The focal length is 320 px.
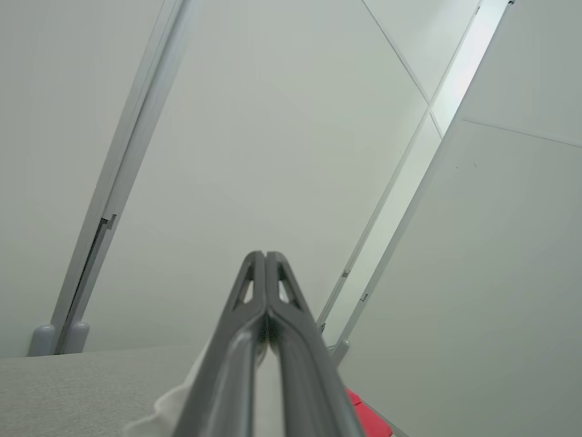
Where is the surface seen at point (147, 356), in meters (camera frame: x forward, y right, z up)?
(0.448, -0.208, -0.202)

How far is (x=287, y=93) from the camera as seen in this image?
1.997 ft

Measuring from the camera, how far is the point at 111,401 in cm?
33.7

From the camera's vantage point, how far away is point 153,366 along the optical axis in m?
0.438

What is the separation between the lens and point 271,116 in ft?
2.002

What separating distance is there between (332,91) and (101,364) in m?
0.632

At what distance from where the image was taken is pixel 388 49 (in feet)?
2.456

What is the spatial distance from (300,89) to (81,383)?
582 millimetres

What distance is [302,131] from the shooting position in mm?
671

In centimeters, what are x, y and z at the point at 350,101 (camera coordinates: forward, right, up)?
(72.8, 13.4, 26.5)

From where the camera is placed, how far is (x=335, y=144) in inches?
29.83

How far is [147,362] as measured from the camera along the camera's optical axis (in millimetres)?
436

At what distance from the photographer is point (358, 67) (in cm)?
70.5

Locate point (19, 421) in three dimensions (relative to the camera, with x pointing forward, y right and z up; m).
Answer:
(0.252, -0.237, -0.178)

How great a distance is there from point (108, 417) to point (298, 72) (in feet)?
1.986

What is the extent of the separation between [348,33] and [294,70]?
0.157 metres
